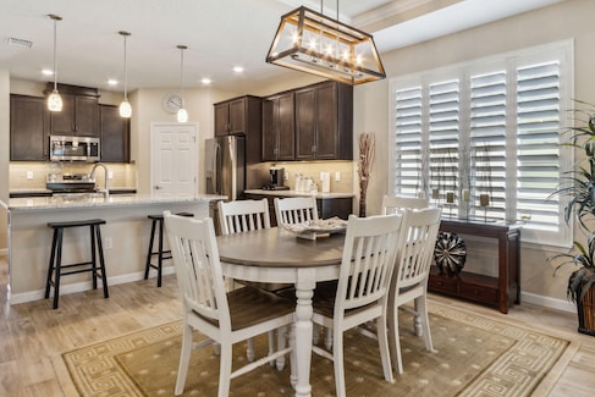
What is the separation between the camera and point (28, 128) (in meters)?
6.14

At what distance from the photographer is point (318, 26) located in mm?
2403

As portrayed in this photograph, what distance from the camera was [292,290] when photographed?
2.43 m

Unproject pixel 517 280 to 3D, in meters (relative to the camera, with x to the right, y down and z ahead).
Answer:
(2.03, 0.75, 3.53)

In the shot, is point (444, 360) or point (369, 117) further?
point (369, 117)

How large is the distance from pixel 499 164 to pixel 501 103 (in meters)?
0.59

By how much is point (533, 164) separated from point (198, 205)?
3.60m

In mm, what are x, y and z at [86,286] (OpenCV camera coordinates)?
(-2179, 898, 3954)

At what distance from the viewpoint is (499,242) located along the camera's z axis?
3311 millimetres

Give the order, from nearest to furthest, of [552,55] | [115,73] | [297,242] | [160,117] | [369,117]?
[297,242], [552,55], [369,117], [115,73], [160,117]

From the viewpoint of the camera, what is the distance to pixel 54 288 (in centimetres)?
348

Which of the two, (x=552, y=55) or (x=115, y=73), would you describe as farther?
(x=115, y=73)

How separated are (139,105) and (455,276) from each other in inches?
229

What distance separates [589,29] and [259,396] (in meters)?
3.79

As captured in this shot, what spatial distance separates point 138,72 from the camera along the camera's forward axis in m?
5.67

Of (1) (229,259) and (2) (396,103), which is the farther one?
(2) (396,103)

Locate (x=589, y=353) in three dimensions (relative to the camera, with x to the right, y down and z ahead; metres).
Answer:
(1.97, 1.04, 2.61)

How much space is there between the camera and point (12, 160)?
602cm

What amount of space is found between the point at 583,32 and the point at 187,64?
14.9 feet

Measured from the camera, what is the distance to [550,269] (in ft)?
11.3

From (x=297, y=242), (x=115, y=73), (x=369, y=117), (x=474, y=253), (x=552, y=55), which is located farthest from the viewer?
(x=115, y=73)

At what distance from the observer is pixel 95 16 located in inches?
141

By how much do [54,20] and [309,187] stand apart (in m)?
3.58
